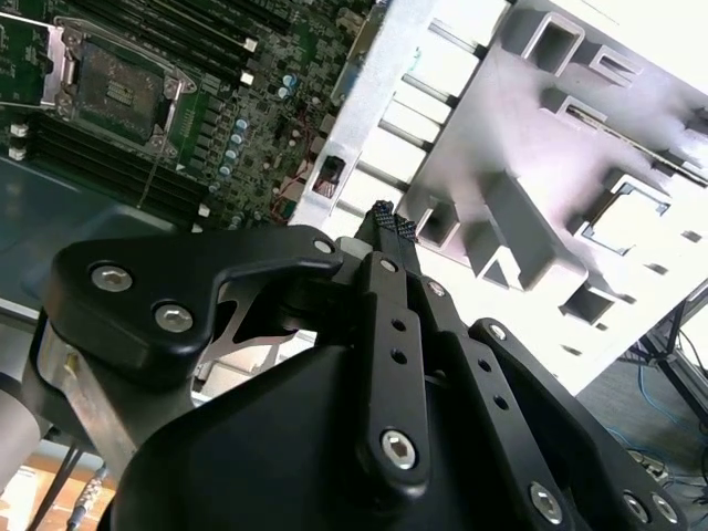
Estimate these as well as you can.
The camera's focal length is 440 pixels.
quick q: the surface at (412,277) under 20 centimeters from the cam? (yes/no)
yes

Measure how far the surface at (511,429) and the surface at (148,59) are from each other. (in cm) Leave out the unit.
34.2

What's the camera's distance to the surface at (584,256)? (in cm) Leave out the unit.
40.4

